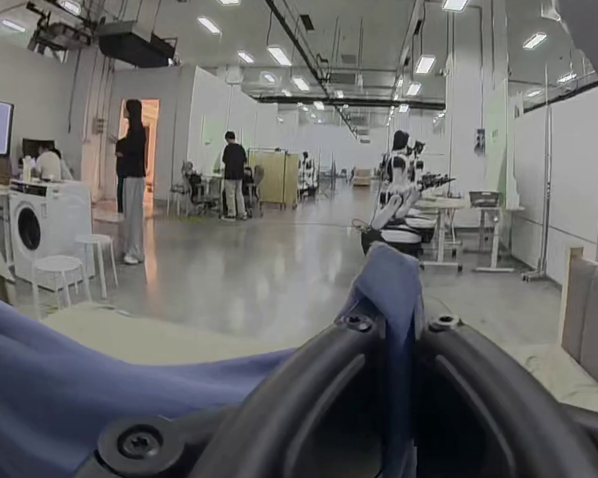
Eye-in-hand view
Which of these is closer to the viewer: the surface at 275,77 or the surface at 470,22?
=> surface at 470,22
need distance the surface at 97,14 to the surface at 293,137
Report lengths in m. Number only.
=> 5.45
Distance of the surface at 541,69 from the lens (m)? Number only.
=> 6.88
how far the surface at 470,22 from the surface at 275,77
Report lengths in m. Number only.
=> 4.84
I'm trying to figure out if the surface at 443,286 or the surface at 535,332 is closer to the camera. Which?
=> surface at 535,332
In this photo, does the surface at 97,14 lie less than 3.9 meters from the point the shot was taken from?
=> no
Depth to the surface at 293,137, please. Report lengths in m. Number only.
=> 8.27
